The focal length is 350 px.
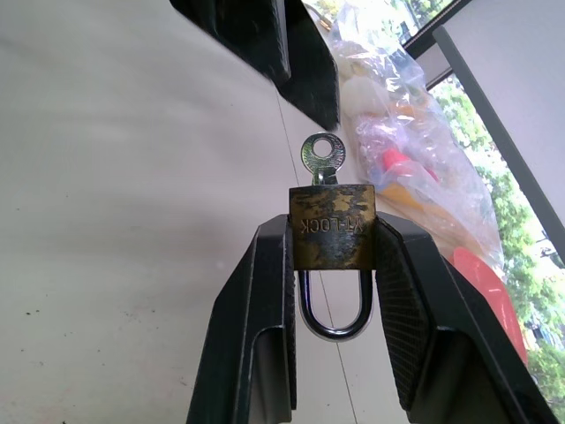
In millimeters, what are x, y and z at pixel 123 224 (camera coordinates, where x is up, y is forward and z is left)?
(-8, 211, 94)

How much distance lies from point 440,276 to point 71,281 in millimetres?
179

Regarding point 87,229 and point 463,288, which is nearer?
point 463,288

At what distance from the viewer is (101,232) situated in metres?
0.20

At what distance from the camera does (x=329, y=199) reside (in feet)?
0.30

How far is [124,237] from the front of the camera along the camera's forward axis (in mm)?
207

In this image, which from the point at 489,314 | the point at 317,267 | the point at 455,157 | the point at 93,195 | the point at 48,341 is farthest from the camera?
the point at 455,157

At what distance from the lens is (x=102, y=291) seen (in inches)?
7.29

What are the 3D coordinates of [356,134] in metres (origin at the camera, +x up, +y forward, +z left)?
(0.106, 0.480, -0.107)

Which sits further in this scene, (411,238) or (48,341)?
(48,341)

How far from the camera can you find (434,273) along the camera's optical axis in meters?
0.07

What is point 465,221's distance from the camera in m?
0.44

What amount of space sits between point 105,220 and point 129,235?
16 millimetres

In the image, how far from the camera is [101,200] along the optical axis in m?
0.21

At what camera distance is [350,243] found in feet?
0.30

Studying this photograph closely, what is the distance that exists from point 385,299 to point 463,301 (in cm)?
2.1

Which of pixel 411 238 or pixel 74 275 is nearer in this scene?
pixel 411 238

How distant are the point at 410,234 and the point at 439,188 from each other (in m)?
0.40

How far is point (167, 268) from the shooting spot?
0.21 meters

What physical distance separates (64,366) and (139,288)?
52 millimetres

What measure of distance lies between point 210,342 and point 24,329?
0.15 metres

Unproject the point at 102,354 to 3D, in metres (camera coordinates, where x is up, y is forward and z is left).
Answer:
(-0.071, 0.171, 0.087)

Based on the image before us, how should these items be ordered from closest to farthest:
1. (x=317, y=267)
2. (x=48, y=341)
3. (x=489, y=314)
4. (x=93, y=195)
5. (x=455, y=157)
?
(x=489, y=314) → (x=317, y=267) → (x=48, y=341) → (x=93, y=195) → (x=455, y=157)
